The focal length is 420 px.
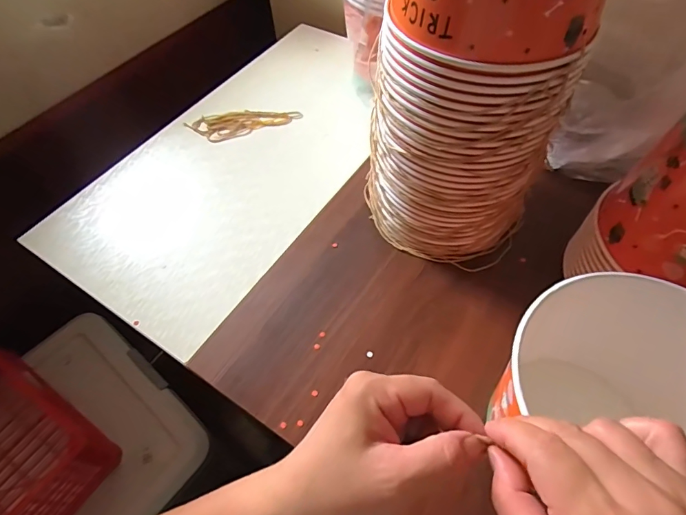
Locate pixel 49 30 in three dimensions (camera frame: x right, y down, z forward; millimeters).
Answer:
(-540, -418, 765)

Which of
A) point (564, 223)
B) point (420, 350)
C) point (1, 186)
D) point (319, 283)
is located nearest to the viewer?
point (420, 350)

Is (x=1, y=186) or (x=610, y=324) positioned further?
(x=1, y=186)

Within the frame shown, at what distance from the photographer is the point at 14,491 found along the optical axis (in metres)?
0.712

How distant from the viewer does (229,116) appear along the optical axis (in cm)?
62.6

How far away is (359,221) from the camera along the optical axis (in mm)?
498

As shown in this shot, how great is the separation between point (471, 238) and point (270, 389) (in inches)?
10.05

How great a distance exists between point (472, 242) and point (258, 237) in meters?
0.244

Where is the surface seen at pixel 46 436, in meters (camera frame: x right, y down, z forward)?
(-0.534, 0.323, 0.748)

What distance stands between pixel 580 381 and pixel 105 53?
3.706ft

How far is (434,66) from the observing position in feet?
1.015

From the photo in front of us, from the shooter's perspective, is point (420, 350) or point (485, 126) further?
point (420, 350)

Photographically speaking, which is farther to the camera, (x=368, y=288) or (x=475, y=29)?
(x=368, y=288)

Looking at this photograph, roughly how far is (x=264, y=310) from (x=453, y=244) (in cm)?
21.1

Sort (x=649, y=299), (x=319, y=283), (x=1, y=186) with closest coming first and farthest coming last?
(x=649, y=299), (x=319, y=283), (x=1, y=186)

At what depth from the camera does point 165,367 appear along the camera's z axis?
80.9cm

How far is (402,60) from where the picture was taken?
0.325m

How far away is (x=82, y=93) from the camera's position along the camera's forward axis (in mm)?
745

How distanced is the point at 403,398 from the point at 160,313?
1.014ft

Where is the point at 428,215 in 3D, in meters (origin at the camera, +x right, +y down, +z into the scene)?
(0.086, -0.042, 0.416)

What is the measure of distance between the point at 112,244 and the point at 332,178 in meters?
0.276

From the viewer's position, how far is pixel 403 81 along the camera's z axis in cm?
33.6

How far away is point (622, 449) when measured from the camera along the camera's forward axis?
0.629ft
